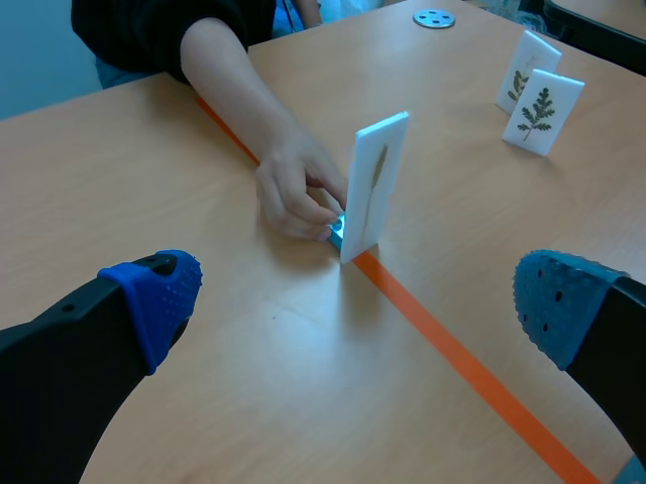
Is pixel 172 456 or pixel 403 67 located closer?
pixel 172 456

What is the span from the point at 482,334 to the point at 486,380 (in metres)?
0.04

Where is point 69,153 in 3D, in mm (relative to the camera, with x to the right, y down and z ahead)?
(-293, -110, 448)

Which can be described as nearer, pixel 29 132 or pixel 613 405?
pixel 613 405

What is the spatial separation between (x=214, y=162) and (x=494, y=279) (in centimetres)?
31.6

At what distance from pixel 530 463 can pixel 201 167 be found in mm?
403

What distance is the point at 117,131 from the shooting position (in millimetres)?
473

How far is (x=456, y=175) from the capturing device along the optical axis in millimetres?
442

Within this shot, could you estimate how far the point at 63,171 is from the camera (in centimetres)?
43.0

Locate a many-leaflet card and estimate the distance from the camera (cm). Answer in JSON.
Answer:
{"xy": [544, 112], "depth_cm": 45.2}

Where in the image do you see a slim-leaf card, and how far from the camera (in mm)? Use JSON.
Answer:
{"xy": [379, 182], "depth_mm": 316}

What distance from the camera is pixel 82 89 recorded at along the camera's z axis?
2.695 feet

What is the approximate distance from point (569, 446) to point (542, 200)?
24.9 centimetres

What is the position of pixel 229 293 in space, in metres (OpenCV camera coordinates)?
(-0.083, 0.038, 0.343)

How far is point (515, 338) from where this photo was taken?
324 millimetres

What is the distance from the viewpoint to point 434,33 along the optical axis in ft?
2.12

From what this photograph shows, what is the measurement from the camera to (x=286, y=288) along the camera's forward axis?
34.8cm

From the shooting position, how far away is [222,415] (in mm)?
282

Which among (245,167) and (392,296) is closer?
(392,296)
